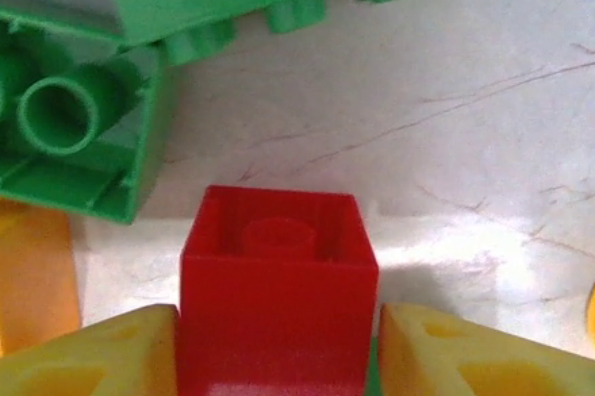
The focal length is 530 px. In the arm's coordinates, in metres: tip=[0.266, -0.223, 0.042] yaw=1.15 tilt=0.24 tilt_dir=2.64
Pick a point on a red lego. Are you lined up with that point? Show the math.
Red lego: pixel (277, 264)
Where the gripper would land: (279, 332)
Gap right in the picture ≈ -0.001 m
Gap up in the picture ≈ 0.015 m
Picture right, in the arm's axes = (cos(yaw), sin(yaw)) = (cos(1.15), sin(1.15)) = (0.408, 0.913)
Picture up, in the arm's axes = (-sin(yaw), cos(yaw)) = (-0.913, 0.408)
Move = gap right × picture right + gap up × picture up = -0.001 × (0.408, 0.913) + 0.015 × (-0.913, 0.408) = (-0.014, 0.005) m
Target = tip + move = (0.266, -0.223) + (-0.014, 0.005) = (0.252, -0.218) m
Distance to move = √((-0.014)² + 0.005²) = 0.015 m
Lined up (within 0.02 m)? 0.015 < 0.02, so yes
